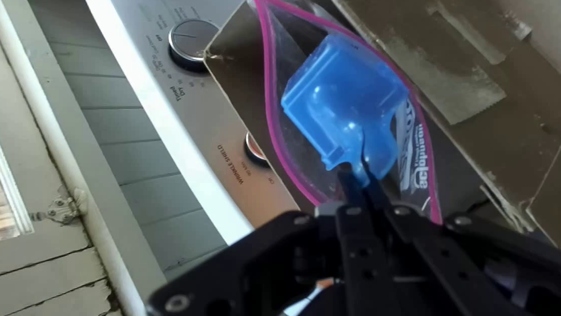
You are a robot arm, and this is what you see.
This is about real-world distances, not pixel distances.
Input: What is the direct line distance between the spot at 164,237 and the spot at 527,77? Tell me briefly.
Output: 55.9 centimetres
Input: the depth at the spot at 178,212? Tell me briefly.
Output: 67.4 centimetres, roughly.
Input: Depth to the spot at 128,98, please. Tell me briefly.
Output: The depth is 77.1 centimetres.
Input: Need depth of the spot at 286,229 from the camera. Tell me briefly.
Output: The camera is 11.6 centimetres from the spot at 286,229.
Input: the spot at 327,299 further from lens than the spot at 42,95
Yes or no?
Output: no
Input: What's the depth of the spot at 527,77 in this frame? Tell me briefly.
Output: It's about 23.1 centimetres away.
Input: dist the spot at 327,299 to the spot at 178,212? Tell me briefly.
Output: Somewhere around 62.0 centimetres.
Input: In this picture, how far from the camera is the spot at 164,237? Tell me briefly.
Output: Its depth is about 62.5 centimetres.
